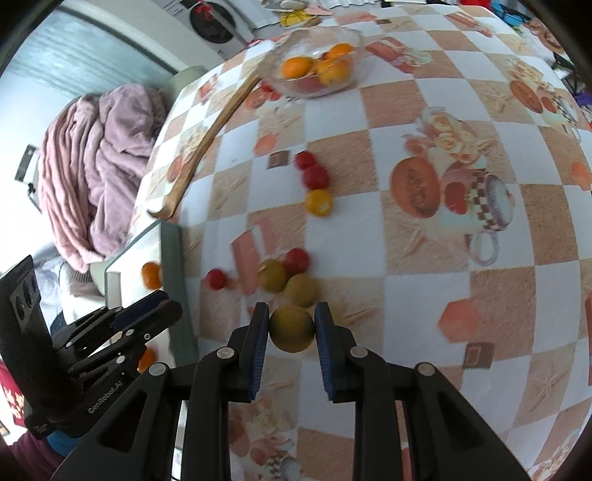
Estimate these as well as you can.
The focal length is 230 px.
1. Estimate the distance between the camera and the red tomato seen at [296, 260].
17.1 cm
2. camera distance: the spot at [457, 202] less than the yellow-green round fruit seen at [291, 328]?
no
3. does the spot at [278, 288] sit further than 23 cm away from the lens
no
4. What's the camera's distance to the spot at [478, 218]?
12.2 cm
